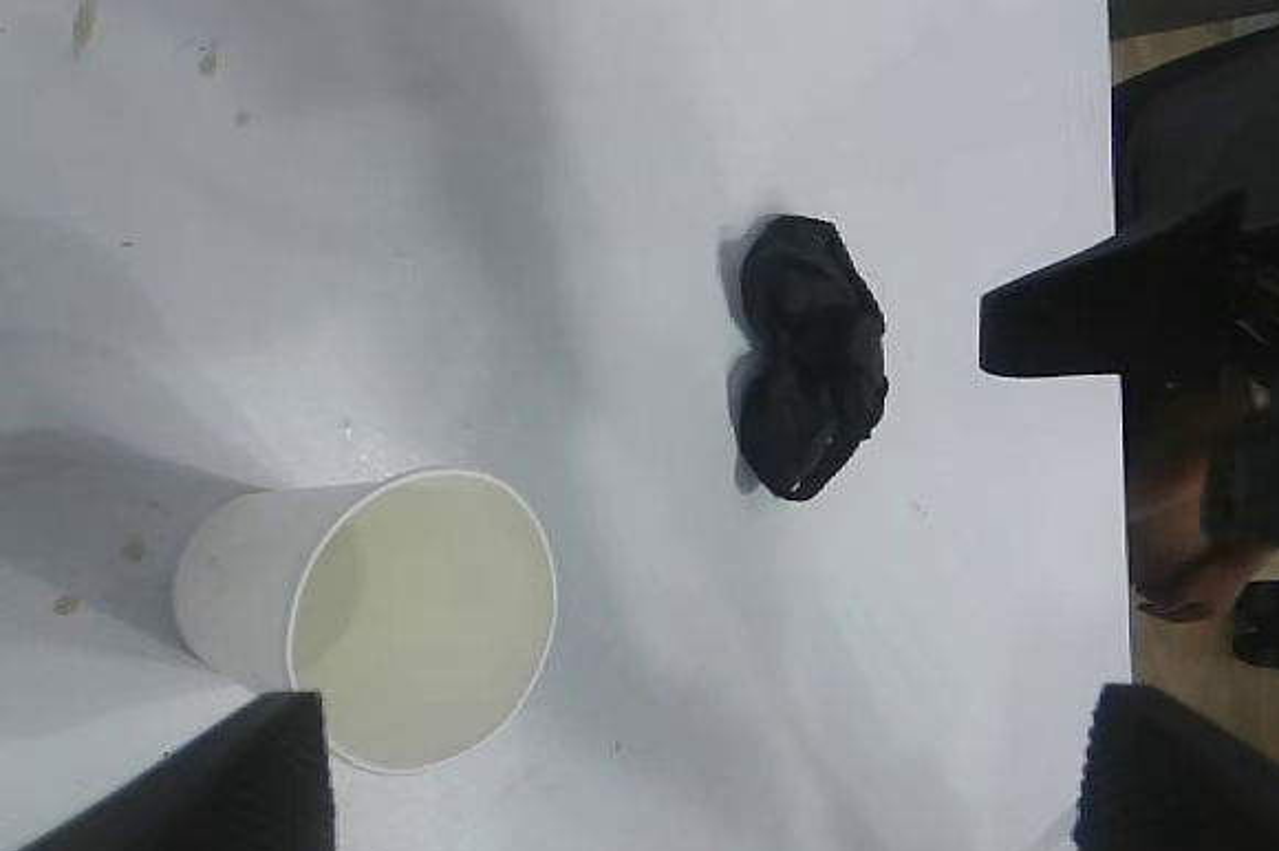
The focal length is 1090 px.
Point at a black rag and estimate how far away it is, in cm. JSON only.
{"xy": [810, 406], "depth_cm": 44.3}
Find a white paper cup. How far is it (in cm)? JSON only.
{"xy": [400, 596], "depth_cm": 31.2}
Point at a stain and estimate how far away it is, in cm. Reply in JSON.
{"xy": [80, 45], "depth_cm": 26.0}
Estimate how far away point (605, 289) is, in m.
0.395
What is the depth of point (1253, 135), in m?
0.824
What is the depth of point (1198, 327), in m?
0.246
